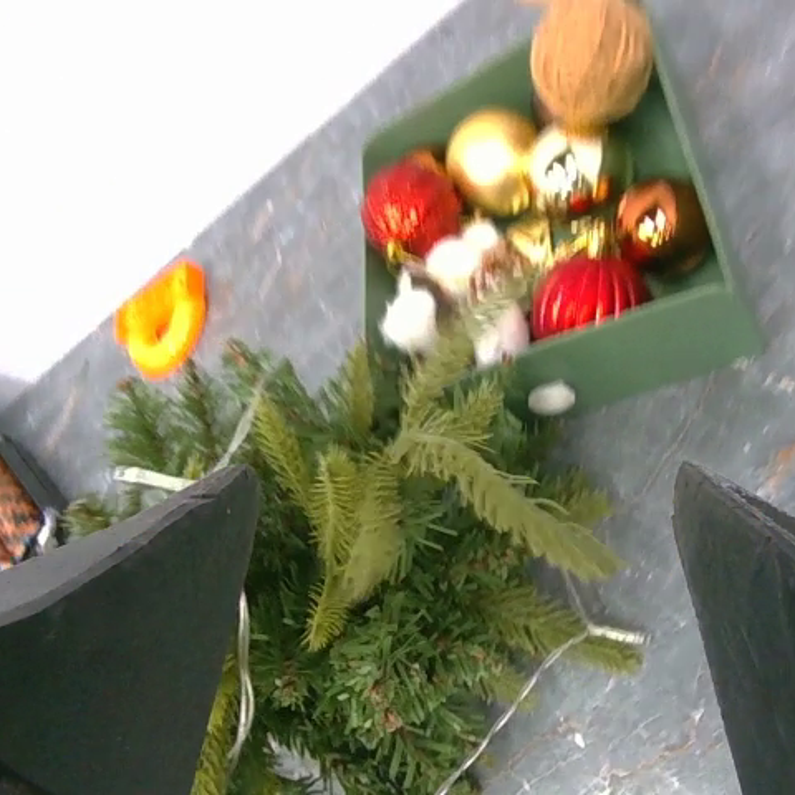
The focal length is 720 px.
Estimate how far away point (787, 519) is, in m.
0.111
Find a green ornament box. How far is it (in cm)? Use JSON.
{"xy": [691, 332], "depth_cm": 29.3}
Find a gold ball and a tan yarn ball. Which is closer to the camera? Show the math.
Gold ball: at (491, 141), depth ≈ 38.6 cm
Tan yarn ball: at (593, 40), depth ≈ 32.3 cm
Depths: 32.3 < 38.6
Closer: tan yarn ball
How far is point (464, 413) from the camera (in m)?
0.289
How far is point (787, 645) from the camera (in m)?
0.098
